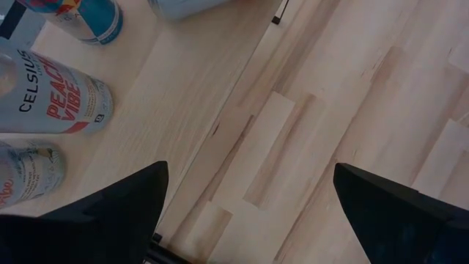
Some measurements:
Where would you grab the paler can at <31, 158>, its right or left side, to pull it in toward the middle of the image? right
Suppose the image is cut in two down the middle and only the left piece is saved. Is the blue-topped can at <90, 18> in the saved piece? yes
